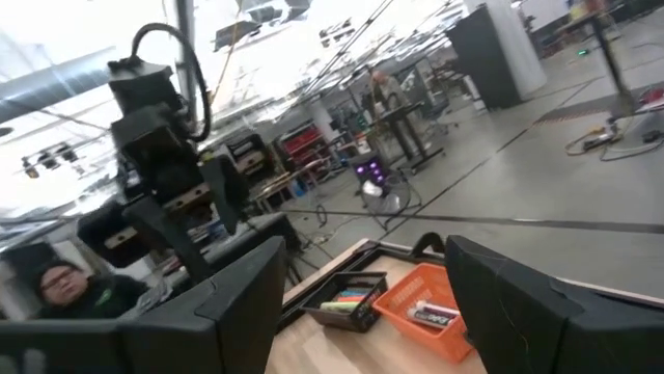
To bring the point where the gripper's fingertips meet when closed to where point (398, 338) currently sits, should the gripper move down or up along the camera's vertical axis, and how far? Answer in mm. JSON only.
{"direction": "down", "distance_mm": 203}

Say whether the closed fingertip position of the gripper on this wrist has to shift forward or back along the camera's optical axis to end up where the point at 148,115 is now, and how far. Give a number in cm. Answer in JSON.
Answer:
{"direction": "forward", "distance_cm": 19.7}

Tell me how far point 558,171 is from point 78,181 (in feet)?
15.655

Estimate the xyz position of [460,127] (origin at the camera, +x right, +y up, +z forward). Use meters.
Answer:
(2.015, 0.970, 5.331)

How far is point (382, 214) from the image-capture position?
3.703m

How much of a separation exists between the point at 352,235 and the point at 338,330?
2.986 meters

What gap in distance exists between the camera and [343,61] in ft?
15.240

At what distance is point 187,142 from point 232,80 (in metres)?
4.472

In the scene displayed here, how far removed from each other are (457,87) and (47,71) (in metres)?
4.828

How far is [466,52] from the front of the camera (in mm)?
4846

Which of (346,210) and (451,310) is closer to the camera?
(451,310)

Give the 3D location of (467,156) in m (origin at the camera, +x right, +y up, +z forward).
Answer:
(1.656, 0.395, 4.145)

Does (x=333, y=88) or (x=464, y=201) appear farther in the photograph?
(x=333, y=88)

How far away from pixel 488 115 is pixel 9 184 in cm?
622.2

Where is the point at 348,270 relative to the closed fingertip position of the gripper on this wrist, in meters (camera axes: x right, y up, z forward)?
(0.024, -0.171, 0.669)

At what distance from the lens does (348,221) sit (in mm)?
4033

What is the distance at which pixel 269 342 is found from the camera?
0.290ft

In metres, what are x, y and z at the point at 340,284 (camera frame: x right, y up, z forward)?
(0.016, -0.200, 0.703)

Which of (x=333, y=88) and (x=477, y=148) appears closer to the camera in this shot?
(x=477, y=148)

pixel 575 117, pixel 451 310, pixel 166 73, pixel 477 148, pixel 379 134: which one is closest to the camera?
pixel 166 73

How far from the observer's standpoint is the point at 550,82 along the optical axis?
16.528ft

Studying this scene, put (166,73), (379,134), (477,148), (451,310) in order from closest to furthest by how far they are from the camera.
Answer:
(166,73), (451,310), (477,148), (379,134)

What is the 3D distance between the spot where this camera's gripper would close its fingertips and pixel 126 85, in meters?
0.325

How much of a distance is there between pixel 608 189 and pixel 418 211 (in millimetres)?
1553

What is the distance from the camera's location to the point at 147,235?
1.003 feet

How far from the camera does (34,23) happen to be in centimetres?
260.4

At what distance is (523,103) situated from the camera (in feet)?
16.713
